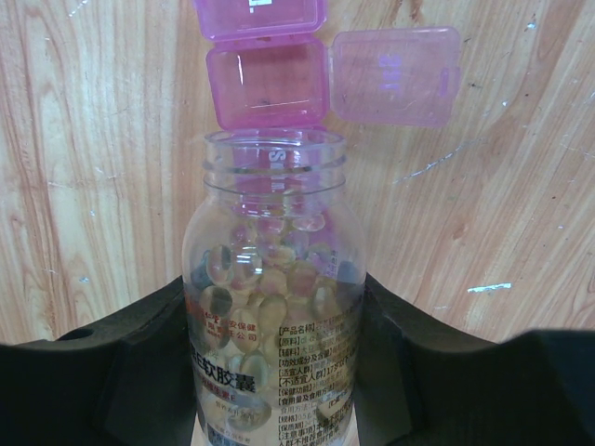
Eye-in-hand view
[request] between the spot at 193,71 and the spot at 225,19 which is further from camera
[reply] I'd go with the spot at 193,71.
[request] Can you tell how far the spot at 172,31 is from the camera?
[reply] That's 12.8cm.
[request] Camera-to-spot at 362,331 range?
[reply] I'd say 10.1cm.
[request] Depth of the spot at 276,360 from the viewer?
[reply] Looks like 8.5cm.
